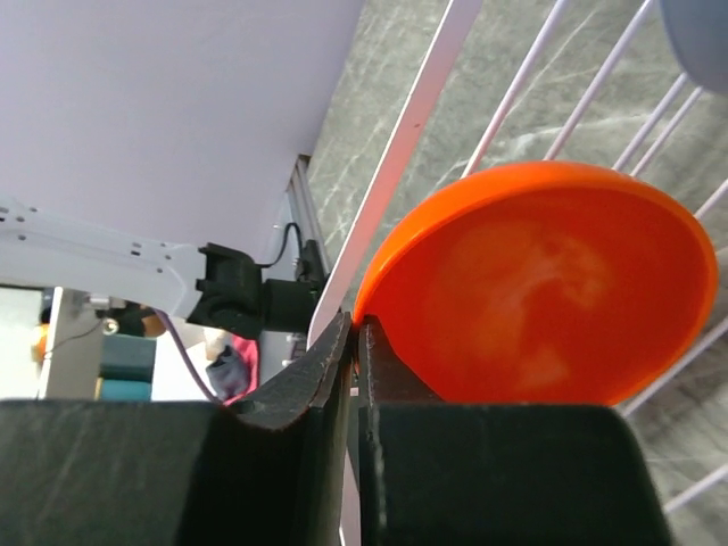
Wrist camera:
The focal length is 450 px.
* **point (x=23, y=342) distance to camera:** 259.3 centimeters
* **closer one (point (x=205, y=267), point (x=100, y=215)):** point (x=205, y=267)
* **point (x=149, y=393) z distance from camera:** 248.1 centimeters
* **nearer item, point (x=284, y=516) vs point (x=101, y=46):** point (x=284, y=516)
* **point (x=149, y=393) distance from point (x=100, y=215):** 209.2 centimeters
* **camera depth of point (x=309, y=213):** 64.1 centimeters
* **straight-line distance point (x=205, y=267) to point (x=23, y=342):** 287.0 centimeters
